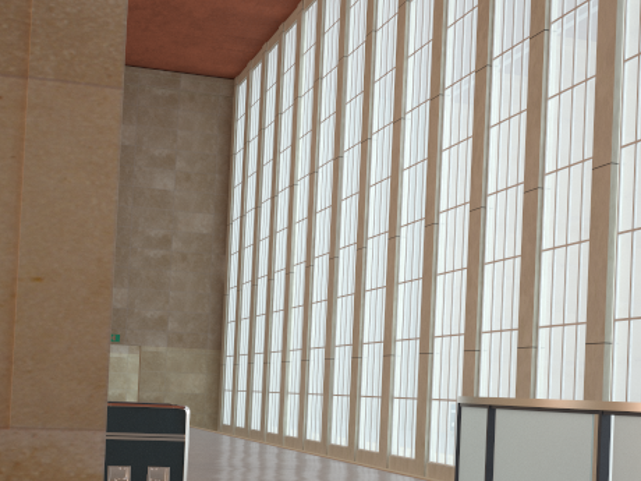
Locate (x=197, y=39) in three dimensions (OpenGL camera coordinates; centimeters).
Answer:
(-544, 890, -5709)

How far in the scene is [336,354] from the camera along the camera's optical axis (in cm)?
4219

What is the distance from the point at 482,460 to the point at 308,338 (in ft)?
106

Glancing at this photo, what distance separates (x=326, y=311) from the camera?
43.3m

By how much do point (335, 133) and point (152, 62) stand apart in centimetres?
1999

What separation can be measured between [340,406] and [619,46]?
2017 centimetres

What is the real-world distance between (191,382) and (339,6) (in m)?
23.6

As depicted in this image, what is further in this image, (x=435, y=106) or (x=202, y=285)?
(x=202, y=285)

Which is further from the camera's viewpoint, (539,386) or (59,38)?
(539,386)

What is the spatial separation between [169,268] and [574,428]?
170 feet

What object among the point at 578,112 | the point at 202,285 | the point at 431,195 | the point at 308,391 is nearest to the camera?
the point at 578,112

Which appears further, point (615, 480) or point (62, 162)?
point (615, 480)

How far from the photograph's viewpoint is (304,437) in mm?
45172

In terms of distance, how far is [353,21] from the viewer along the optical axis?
4338 cm

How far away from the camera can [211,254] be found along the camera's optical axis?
62.6 meters

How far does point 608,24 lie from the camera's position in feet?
80.2

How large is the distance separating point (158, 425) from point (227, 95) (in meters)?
50.8

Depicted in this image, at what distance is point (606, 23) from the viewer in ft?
80.5

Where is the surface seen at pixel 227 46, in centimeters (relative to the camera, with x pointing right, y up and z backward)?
(-414, 874, -5789)

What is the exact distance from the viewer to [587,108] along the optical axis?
83.2ft

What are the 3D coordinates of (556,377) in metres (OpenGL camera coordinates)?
(4.97, -2.86, -25.57)

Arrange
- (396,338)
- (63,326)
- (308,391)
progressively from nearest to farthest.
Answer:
(63,326), (396,338), (308,391)

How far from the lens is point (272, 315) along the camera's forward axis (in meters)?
52.1
